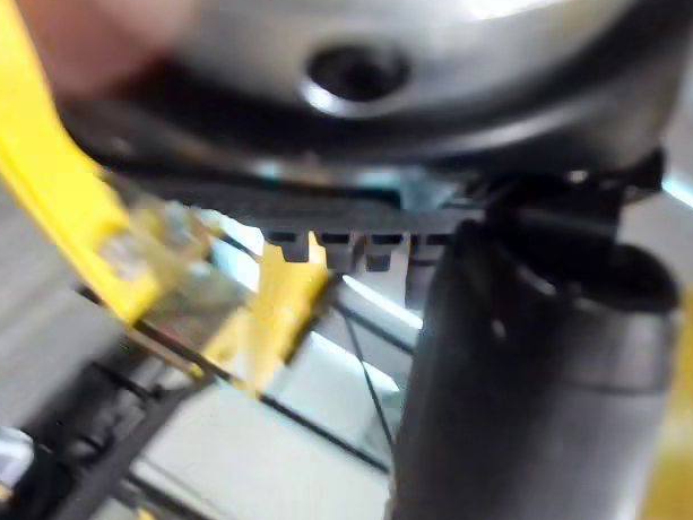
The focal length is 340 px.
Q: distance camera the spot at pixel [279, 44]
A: The depth is 4 centimeters.
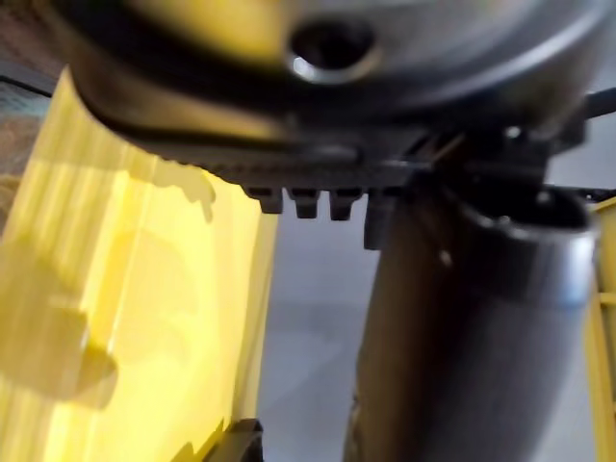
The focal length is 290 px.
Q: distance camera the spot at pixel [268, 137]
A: The depth is 5 centimeters.
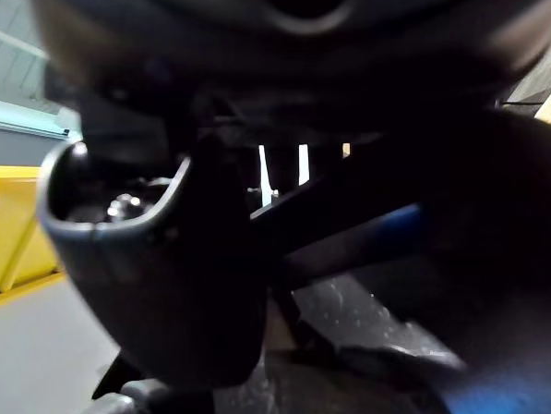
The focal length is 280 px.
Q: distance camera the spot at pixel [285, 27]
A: The depth is 4 centimeters.
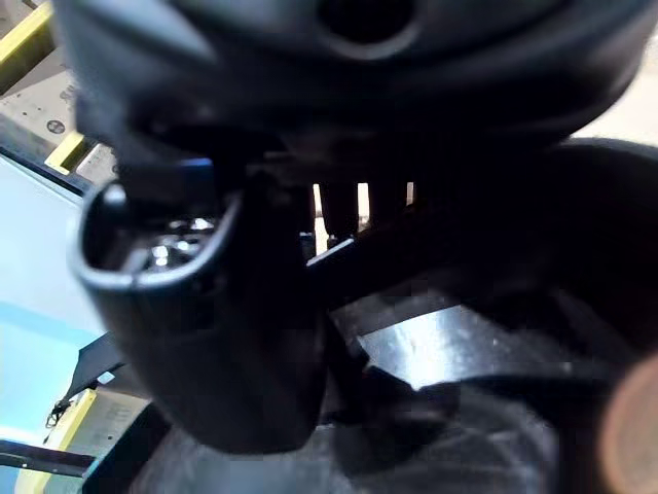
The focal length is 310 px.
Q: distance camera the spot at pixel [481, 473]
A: The depth is 9 centimeters.
